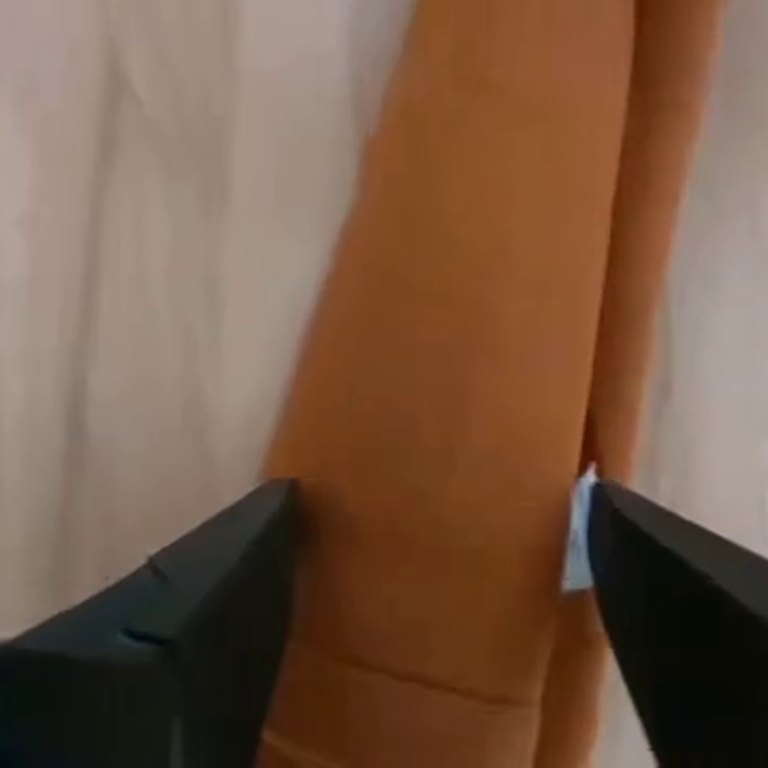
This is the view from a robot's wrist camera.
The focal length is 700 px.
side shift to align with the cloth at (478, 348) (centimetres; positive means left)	-0.7
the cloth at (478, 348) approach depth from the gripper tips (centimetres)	2.5
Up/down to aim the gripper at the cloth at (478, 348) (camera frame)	up
